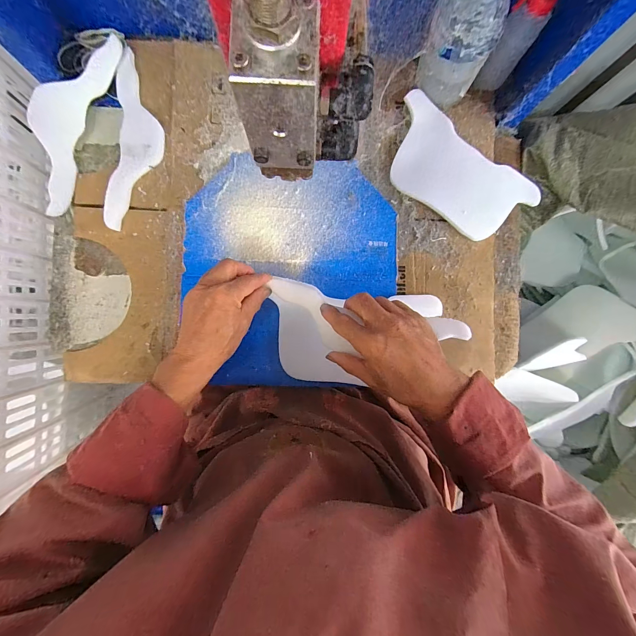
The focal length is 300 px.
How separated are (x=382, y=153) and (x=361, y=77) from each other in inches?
13.20

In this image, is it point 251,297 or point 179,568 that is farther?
point 251,297

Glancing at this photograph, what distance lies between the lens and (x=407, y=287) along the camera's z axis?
17.17 inches

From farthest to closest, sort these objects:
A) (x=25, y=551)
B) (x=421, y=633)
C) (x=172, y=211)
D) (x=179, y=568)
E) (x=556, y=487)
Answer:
(x=172, y=211), (x=556, y=487), (x=25, y=551), (x=179, y=568), (x=421, y=633)

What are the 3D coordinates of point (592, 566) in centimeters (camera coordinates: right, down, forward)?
(17.6, 15.9, 19.3)

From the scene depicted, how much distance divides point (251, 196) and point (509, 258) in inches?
15.43

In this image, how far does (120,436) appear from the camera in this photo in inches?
10.69

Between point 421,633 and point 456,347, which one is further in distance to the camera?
point 456,347

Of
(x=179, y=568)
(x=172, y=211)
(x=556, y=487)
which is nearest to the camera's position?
(x=179, y=568)

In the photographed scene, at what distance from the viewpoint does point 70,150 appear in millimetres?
412

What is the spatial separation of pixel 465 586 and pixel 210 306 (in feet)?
0.95

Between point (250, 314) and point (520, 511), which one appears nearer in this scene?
point (520, 511)

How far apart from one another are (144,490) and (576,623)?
0.32 metres

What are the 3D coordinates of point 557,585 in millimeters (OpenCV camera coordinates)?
(149, 166, 188)

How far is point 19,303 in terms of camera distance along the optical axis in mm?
407

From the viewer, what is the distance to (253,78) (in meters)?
0.12

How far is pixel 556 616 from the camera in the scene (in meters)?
0.17

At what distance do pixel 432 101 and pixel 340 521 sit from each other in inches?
21.13

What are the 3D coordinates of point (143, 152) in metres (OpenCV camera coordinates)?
(-0.242, -0.230, 0.419)

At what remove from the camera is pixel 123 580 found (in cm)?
20.1

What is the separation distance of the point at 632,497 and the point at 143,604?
2.324 ft

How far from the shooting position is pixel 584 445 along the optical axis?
696mm

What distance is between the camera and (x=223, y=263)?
34.5 centimetres
